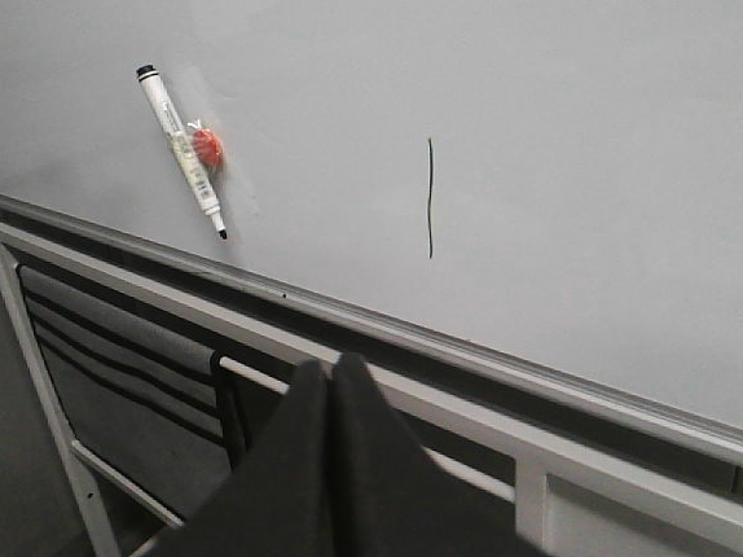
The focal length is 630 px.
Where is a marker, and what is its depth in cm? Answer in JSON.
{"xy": [180, 143], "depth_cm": 45.9}
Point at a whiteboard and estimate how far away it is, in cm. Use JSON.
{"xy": [566, 68], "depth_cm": 28.7}
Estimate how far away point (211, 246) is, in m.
0.524
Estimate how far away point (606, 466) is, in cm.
35.6
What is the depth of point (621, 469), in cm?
35.2
